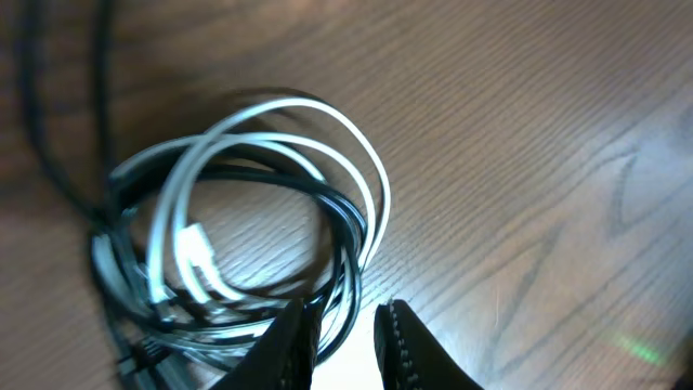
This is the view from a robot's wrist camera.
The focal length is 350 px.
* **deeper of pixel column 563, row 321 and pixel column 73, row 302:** pixel column 563, row 321
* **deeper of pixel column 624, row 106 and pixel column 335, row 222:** pixel column 624, row 106
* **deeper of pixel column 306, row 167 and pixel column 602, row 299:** pixel column 602, row 299
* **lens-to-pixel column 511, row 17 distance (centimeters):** 21
